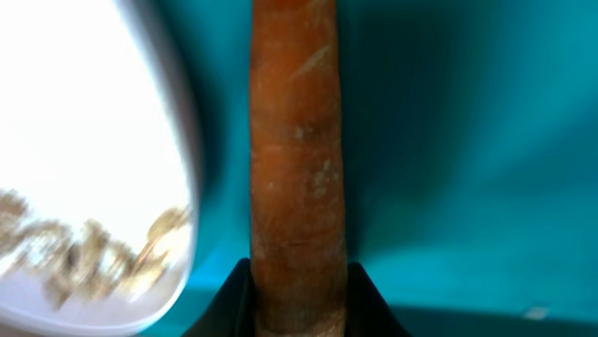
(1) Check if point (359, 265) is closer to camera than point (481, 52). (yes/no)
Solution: No.
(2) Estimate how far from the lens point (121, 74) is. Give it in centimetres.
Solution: 7.6 centimetres.
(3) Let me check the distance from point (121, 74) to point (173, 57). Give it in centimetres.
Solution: 1.4 centimetres.
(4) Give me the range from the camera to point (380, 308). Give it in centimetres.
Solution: 6.5 centimetres.
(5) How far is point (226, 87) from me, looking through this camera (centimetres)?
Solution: 8.2 centimetres.
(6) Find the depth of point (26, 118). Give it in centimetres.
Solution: 9.0 centimetres.
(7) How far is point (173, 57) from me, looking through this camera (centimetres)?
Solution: 8.0 centimetres.
